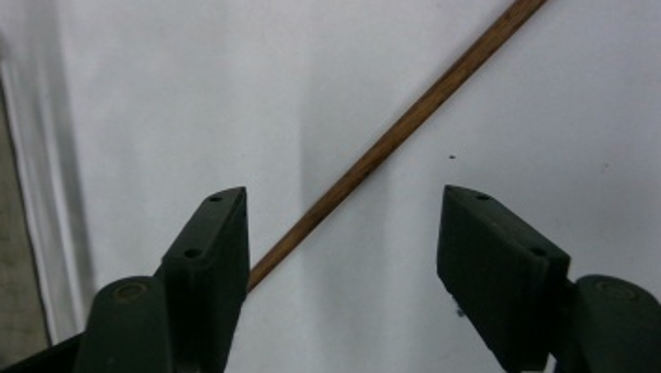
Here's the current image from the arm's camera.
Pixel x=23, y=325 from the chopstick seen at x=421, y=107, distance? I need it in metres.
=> 0.165 metres
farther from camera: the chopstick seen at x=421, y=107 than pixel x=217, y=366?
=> Yes
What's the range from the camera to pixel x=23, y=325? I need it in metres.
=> 0.147 metres
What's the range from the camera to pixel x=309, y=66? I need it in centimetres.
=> 13.0 centimetres
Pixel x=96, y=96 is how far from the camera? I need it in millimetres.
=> 139 millimetres
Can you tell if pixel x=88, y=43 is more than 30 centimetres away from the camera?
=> No
